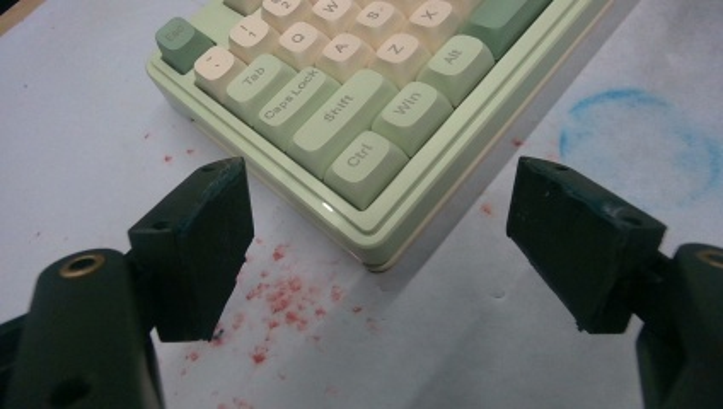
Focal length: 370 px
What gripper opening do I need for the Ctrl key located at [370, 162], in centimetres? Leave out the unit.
2.2
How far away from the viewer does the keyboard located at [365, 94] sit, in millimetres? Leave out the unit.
123
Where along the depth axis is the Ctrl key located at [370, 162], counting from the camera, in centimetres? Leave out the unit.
11.2
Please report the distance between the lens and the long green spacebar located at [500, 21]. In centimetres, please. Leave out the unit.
12.3
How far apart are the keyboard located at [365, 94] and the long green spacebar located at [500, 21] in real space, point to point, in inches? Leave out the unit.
2.0
